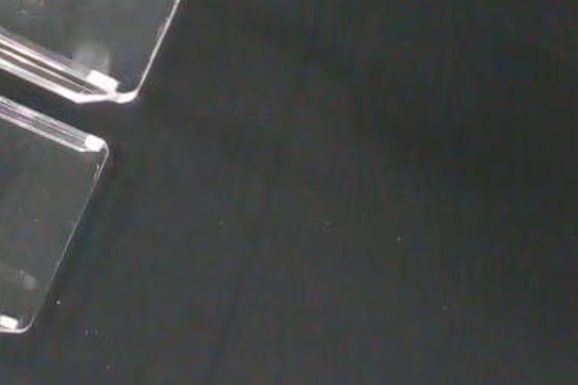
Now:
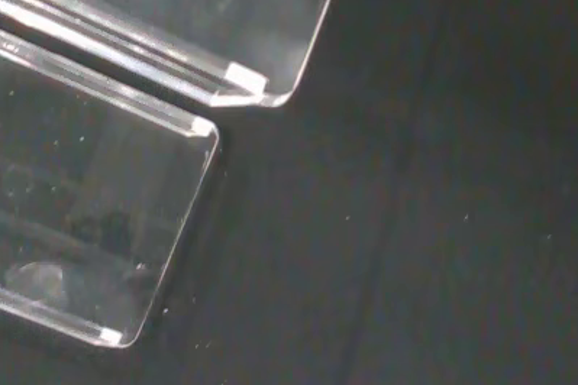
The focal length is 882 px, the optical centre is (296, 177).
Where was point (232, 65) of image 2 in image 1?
[93, 72]
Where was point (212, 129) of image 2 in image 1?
[102, 145]
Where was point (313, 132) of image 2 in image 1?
[193, 149]
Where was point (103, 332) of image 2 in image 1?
[1, 319]
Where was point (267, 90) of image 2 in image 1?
[118, 90]
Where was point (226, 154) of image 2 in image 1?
[116, 167]
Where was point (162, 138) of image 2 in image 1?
[58, 152]
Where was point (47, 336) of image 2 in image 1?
out of view
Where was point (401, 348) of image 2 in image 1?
[268, 332]
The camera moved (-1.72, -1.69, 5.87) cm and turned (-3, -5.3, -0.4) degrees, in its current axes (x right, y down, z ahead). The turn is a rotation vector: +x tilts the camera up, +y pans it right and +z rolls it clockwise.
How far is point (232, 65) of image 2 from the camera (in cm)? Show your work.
Same point in image 1: (93, 72)
Lens distortion: small
Corrected for the turn = (93, 72) rotated by (3, 5.3, 0.4) degrees = (177, 26)
Parallax in x = 177 − 232 = -55 px
Pixels from centre = 177 − 296 = -119 px
Depth = (focal length × move right − pixels from centre × move ahead) / parallax = (882 × (-1.72) − (-119) × 5.87) / (-55) = (-1517.04 − (-698.53)) / (-55) = -818.51 / (-55) = 14.9 cm
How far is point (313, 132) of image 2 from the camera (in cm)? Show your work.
Same point in image 1: (193, 149)
Lens distortion: small
Corrected for the turn = (193, 149) rotated by (3, 5.3, 0.4) degrees = (275, 103)
Parallax in x = 275 − 313 = -38 px
Pixels from centre = 275 − 296 = -21 px
Depth = (focal length × move right − pixels from centre × move ahead) / parallax = (882 × (-1.72) − (-21) × 5.87) / (-38) = (-1517.04 − (-123.27)) / (-38) = -1393.77 / (-38) = 36.7 cm
